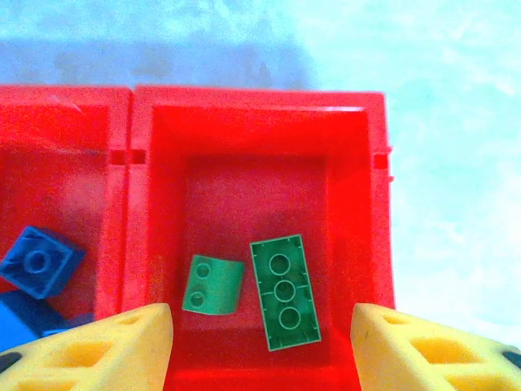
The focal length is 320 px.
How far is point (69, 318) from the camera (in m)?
0.20
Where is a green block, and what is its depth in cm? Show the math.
Position in the image: (279, 258)
Endpoints: (275, 238), (295, 346)
Size in pixels = sqrt((295 - 275)^2 + (346 - 238)^2) = 110 px
Physical size ≈ 6.4 cm
Distance from the camera = focal length * physical size / size in pixels = 320 * 6.4 / 110 = 18.6 cm
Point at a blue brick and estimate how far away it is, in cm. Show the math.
Position in the image: (42, 261)
Endpoints: (14, 244), (68, 280)
Size in pixels = sqrt((68 - 14)^2 + (280 - 244)^2) = 65 px
Physical size ≈ 3.7 cm
Distance from the camera = focal length * physical size / size in pixels = 320 * 3.7 / 65 = 18.2 cm
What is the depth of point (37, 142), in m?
0.20
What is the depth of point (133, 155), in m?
0.14
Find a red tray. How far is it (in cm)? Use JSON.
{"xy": [234, 169], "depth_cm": 22.1}
